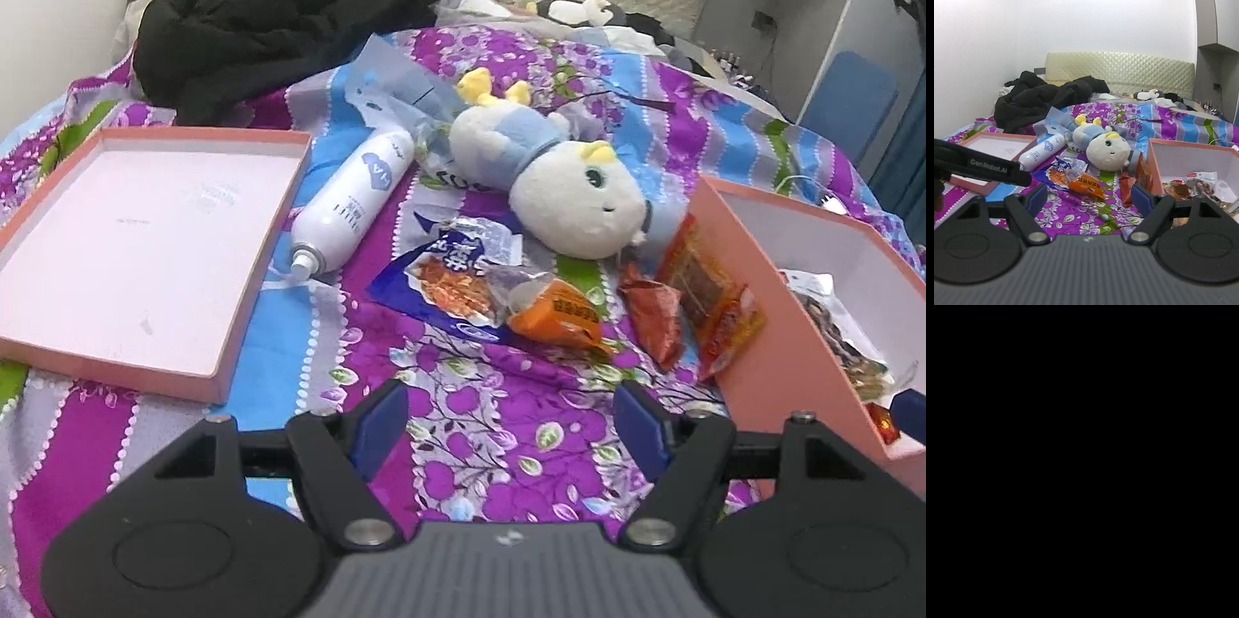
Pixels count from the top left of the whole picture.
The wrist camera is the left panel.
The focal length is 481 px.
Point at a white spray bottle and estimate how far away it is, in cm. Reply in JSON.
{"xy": [349, 203], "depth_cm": 39.2}
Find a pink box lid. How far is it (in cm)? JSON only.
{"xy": [128, 235], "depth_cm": 35.0}
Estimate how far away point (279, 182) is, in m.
0.467
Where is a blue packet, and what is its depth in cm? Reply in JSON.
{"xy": [442, 286], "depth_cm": 38.8}
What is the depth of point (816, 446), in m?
0.080
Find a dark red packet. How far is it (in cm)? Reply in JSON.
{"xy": [655, 311], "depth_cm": 42.3}
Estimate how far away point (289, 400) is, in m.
0.287
